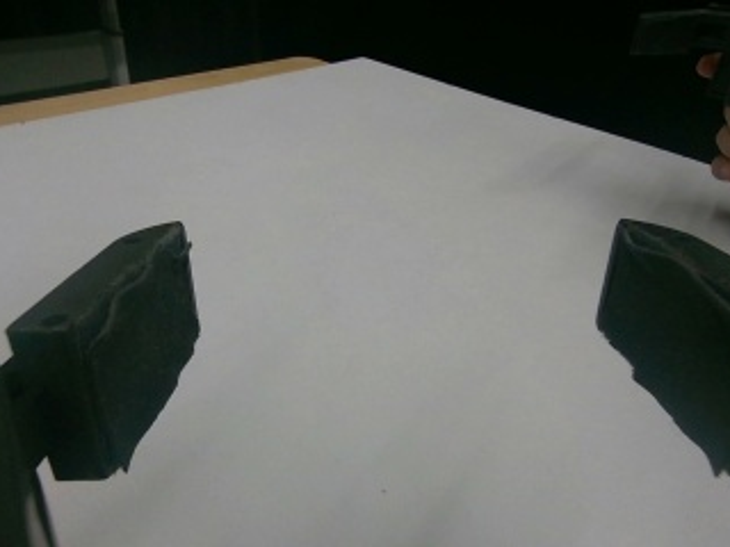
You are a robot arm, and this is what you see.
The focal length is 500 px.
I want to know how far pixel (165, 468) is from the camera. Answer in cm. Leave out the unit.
16.0
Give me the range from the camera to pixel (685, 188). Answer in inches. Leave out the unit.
15.8
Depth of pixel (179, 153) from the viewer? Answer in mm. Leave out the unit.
344
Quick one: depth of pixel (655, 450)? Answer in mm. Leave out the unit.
191
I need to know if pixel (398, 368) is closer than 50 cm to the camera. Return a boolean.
true
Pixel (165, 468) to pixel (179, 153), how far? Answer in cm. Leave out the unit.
24.4
